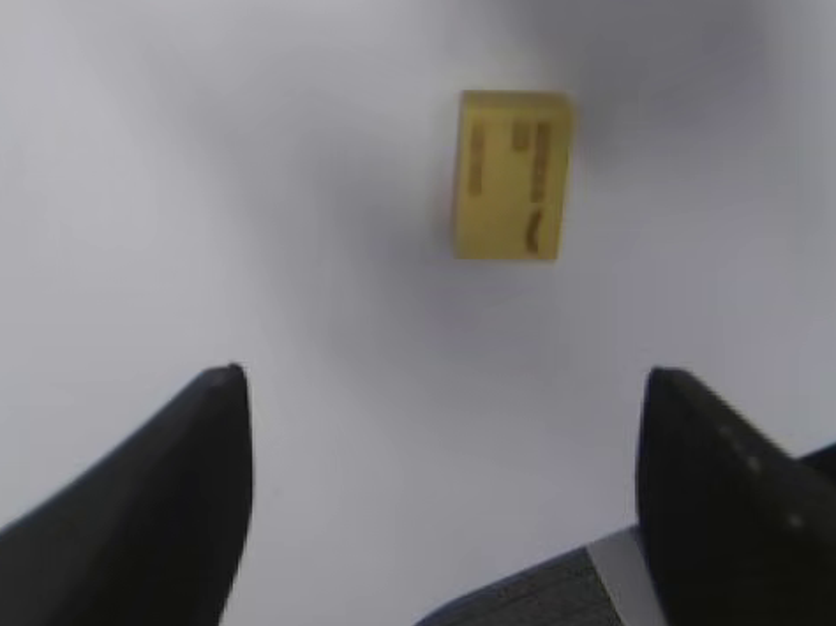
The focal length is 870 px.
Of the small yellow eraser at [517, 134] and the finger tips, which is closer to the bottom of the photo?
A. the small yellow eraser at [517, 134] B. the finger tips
B.
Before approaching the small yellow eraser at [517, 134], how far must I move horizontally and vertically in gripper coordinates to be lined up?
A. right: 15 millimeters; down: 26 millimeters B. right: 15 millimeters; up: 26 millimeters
B.
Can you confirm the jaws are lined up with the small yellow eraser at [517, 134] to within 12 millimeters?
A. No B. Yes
A.
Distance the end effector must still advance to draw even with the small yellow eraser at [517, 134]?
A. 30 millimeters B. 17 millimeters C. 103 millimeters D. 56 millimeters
D.
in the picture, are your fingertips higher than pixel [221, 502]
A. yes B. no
A.
